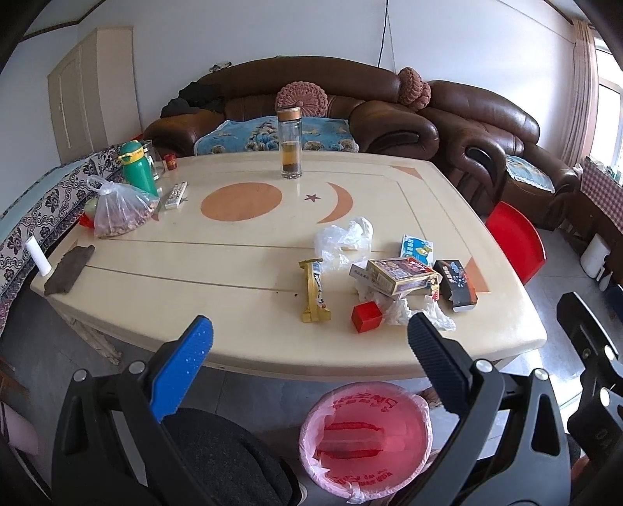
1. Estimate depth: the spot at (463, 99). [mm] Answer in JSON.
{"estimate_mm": 1340}
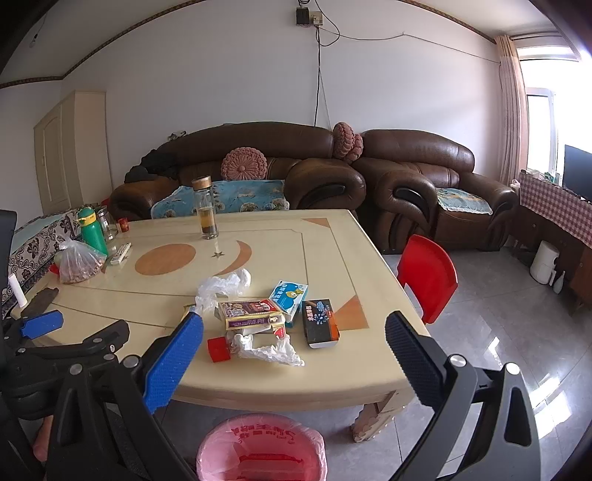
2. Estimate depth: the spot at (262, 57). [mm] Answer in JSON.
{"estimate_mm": 1532}
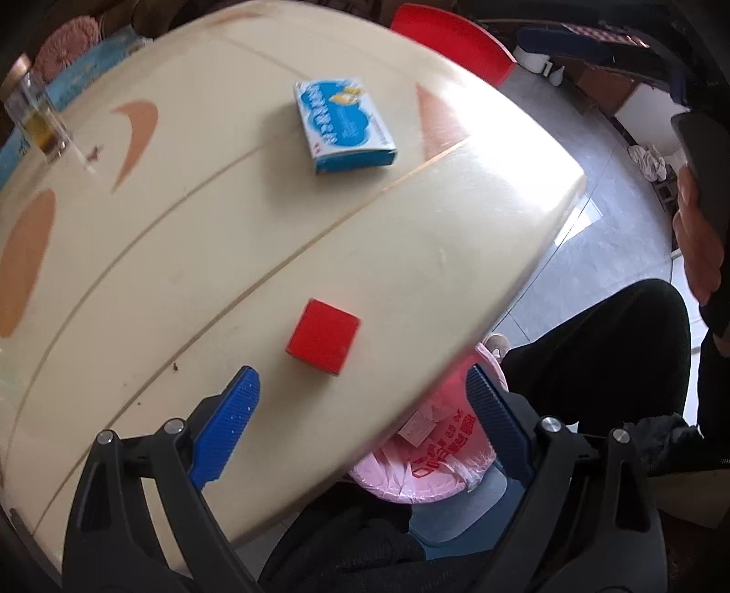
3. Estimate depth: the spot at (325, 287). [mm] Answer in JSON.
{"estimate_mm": 170}
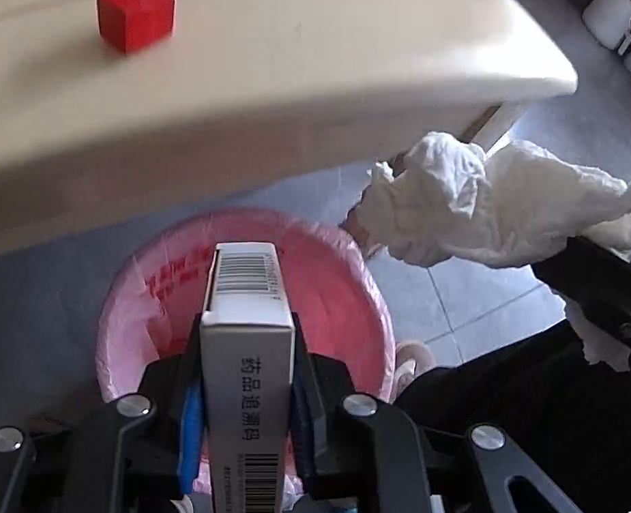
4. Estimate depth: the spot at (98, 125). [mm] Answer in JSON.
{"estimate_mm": 162}
